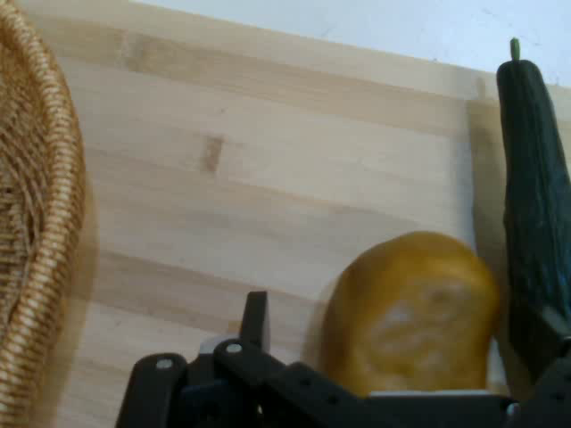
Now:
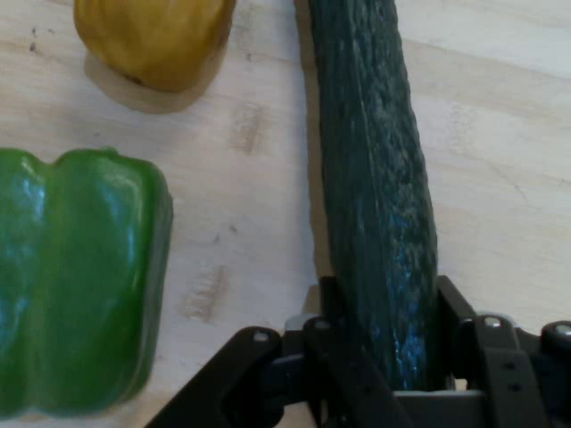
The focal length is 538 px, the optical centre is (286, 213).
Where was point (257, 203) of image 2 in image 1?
out of view
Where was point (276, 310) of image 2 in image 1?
out of view
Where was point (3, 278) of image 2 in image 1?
out of view
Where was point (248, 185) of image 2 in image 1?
out of view
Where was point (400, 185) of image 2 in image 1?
out of view
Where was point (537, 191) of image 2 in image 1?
out of view
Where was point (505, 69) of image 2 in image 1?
out of view
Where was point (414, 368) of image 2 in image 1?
out of view
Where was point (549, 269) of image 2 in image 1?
out of view
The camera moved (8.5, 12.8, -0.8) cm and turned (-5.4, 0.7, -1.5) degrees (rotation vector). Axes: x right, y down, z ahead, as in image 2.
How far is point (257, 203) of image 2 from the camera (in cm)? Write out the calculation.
Match in image 1: out of view, so can't triangulate
Depth by eye ≈ 22.1 cm
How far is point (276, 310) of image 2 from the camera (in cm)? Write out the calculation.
Match in image 1: out of view, so can't triangulate
Depth by eye ≈ 20.9 cm
